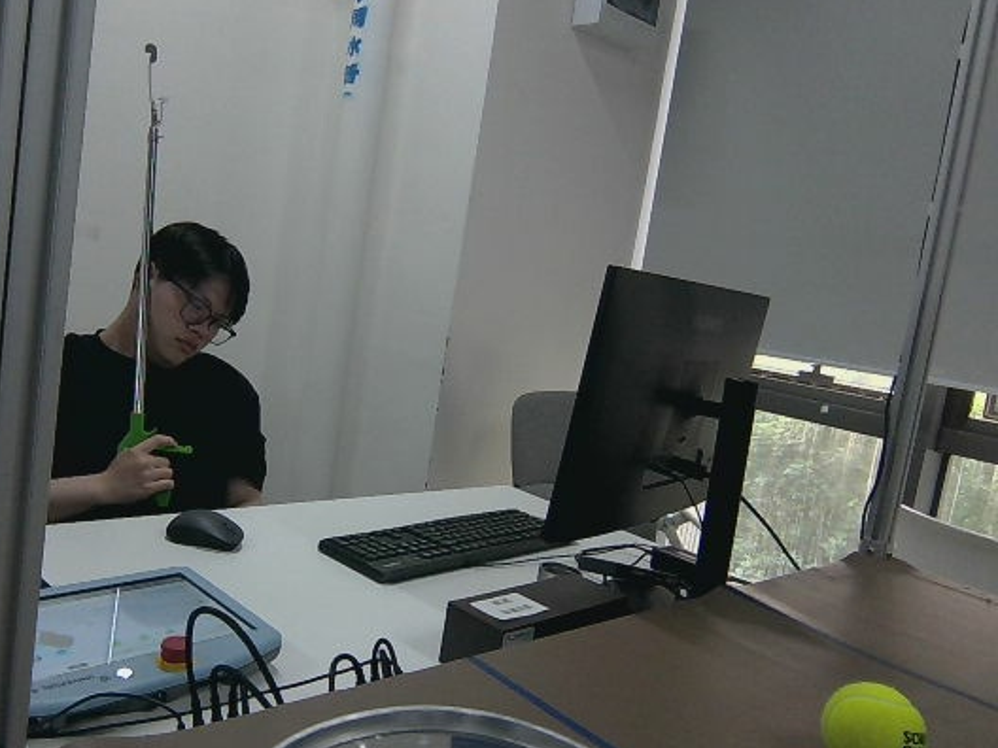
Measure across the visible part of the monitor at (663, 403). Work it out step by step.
Real span ≈ 32.4 cm
Edges: (639, 532), (686, 281)
Span in pixels = √((686 - 639)² + (532 - 281)²) = 255 px
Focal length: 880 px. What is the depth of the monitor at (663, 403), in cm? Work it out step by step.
Depth = focal length · real span / span in pixels = 880 · 32.4 / 255 = 111.8 cm
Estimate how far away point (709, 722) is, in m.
0.68
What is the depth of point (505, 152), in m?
2.37
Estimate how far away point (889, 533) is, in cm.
120.3
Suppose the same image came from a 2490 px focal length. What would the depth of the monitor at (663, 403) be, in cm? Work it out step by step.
Depth = focal length · real span / span in pixels = 2490 · 32.4 / 255 = 316.4 cm
